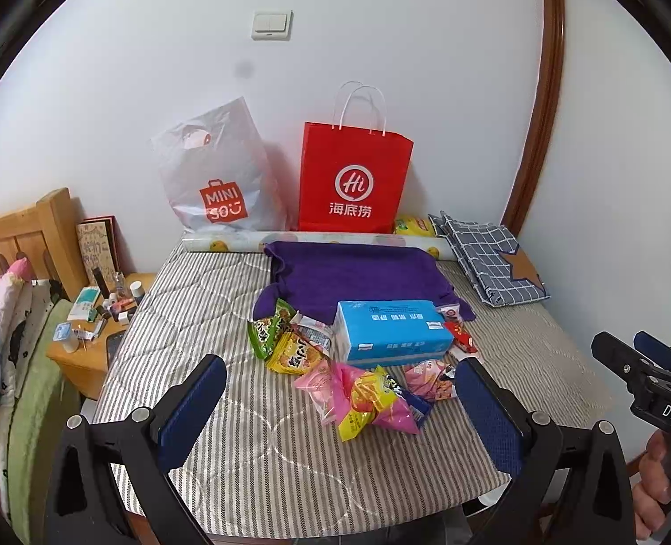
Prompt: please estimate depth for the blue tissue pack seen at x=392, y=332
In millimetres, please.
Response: Approx. 348 mm.

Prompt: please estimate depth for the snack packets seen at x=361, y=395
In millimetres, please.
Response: Approx. 266 mm.

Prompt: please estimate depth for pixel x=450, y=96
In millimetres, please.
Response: Approx. 569 mm.

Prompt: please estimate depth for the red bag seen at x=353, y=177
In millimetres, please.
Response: Approx. 575 mm.

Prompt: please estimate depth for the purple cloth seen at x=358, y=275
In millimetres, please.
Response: Approx. 551 mm.

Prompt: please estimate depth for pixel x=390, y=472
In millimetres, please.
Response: Approx. 239 mm.

